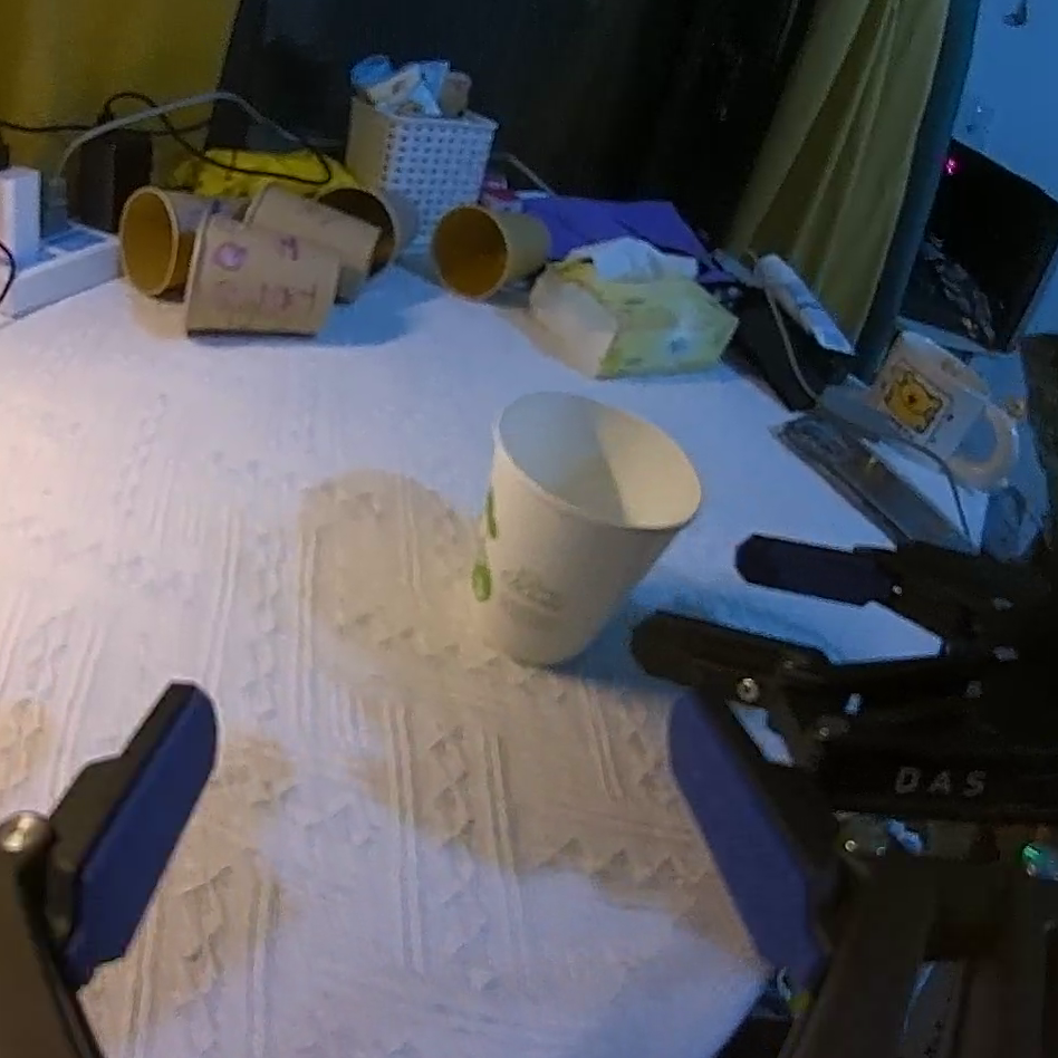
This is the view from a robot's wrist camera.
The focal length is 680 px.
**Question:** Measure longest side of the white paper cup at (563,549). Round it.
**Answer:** 9 cm

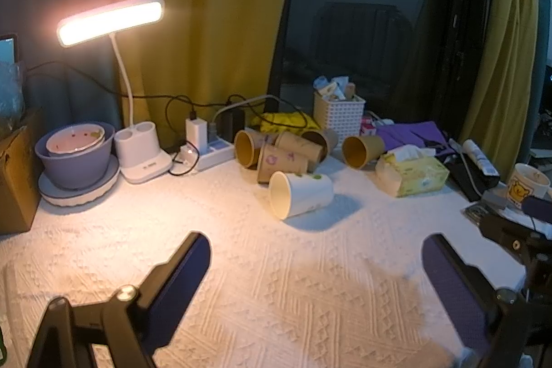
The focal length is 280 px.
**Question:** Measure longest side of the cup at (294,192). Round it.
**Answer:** 10 cm

